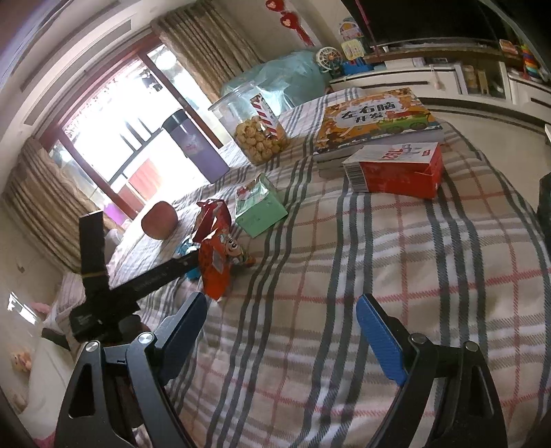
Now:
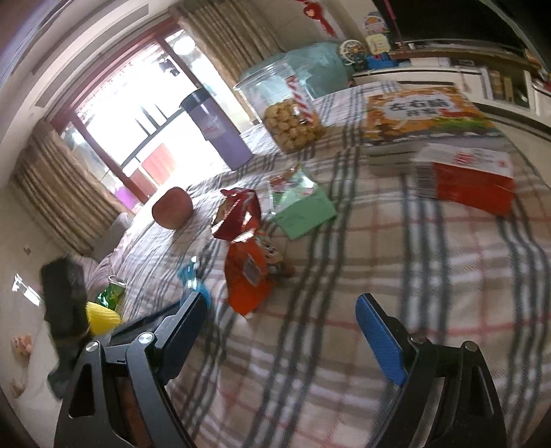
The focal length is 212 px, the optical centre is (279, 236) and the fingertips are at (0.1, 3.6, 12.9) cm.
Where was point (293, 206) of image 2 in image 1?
[250, 210]
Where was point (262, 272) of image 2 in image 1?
[226, 262]
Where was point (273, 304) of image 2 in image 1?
[237, 288]
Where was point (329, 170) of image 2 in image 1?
[287, 177]
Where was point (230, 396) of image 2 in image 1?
[205, 366]
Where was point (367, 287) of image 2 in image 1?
[306, 268]
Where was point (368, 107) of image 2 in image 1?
[324, 118]
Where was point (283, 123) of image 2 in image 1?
[251, 139]
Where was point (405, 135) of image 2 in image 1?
[348, 141]
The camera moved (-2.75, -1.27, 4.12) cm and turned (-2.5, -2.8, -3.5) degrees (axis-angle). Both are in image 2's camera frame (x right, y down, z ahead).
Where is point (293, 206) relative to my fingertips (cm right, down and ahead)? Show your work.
Same point in image 1: (250, 210)
Lens distortion: small
With the camera's turn undone = (250, 210) rotated by (2.5, 2.8, 3.5) degrees = (262, 199)
Parallax in x = 262 - 293 = -31 px
Pixels from centre = 262 - 279 = -17 px
Depth = (focal length * move right - pixels from centre * move ahead) / parallax = (212 * (-2.75) - (-17) * 4.12) / (-31) = (-583 - (-70.04)) / (-31) = -512.96 / (-31) = 16.5 cm
Right of the camera = (x - centre x) * depth / focal length = (293 - 279) * 16.5 / 212 = 1.1 cm
Down from the camera = (y - centre y) * depth / focal length = (206 - 236) * 16.5 / 212 = -2.3 cm
Offset = (right, down, depth) - fingertips = (1.1, -2.3, 16.5) - (0.1, 3.6, 12.9) = (1.0, -5.9, 3.6) cm
Is that point where the fingertips would close? no
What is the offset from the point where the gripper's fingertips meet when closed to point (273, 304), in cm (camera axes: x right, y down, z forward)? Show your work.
Same point in image 1: (237, 288)
Lens distortion: small
With the camera's turn undone = (237, 288) rotated by (2.5, 2.8, 3.5) degrees = (245, 276)
Parallax in x = 245 - 273 = -28 px
Pixels from centre = 245 - 279 = -34 px
Depth = (focal length * move right - pixels from centre * move ahead) / parallax = (212 * (-2.75) - (-34) * 4.12) / (-28) = (-583 - (-140.08)) / (-28) = -442.92 / (-28) = 15.8 cm
Right of the camera ≈ -0.4 cm
Down from the camera ≈ 5.3 cm
Offset = (right, down, depth) - fingertips = (-0.4, 5.3, 15.8) - (0.1, 3.6, 12.9) = (-0.5, 1.7, 2.9) cm
Is that point where the fingertips would close? no
